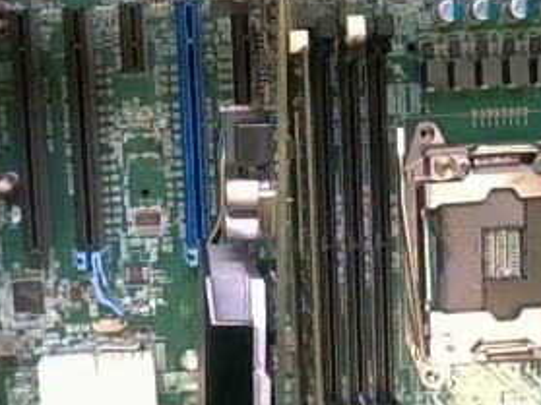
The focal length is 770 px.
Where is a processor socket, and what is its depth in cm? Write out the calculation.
Pixel: (503, 219)
Opposite edges: (500, 146), (506, 359)
Size in pixels = √((506 − 500)² + (359 − 146)²) = 213 px
True size ≈ 8.2 cm
Distance from the camera = focal length × true size ÷ size in pixels = 770 × 8.2 ÷ 213 = 29.6 cm
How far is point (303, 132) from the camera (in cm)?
28.4
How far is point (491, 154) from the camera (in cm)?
28.7
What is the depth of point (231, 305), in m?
0.138
